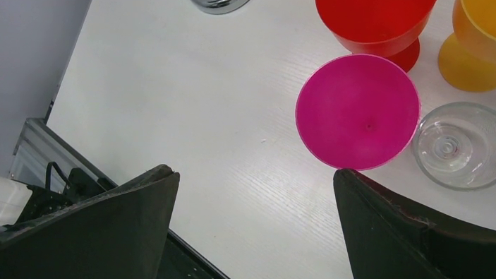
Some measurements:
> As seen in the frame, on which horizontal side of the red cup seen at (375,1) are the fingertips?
Left
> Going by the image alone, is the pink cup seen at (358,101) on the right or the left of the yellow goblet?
Left
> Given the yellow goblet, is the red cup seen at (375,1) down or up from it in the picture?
Up
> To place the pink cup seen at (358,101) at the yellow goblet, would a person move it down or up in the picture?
Up
